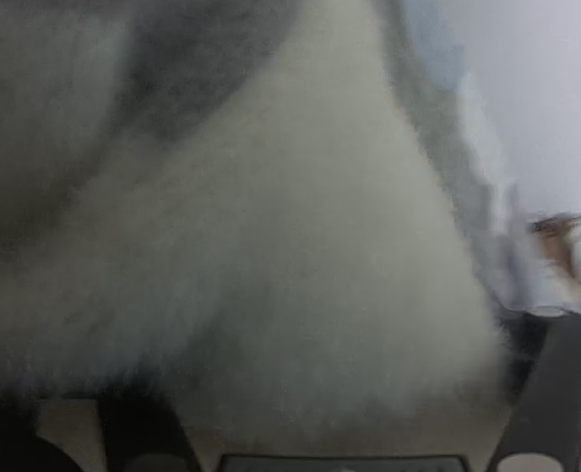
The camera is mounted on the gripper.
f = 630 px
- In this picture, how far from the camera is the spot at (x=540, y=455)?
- 6.7 cm.
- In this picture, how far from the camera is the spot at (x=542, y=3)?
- 110.4 cm.
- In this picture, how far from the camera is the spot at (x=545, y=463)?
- 6.5 cm.
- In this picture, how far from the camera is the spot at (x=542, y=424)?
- 7.3 cm.
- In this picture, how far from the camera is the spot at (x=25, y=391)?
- 8.3 cm.
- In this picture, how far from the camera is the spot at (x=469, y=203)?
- 61.9 cm.
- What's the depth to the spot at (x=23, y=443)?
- 6.8 cm.
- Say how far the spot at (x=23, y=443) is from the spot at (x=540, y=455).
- 5.9 cm.
